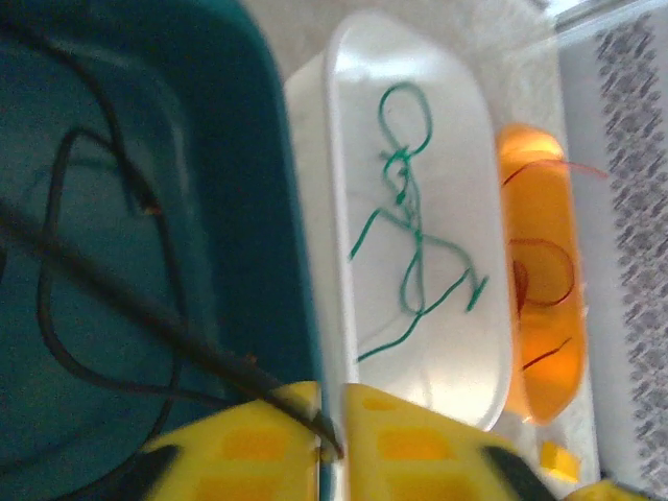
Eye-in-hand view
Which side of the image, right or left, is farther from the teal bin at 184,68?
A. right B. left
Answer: A.
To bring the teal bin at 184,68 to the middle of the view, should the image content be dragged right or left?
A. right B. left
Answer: A.
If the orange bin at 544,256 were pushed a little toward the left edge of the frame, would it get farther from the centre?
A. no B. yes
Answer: A.
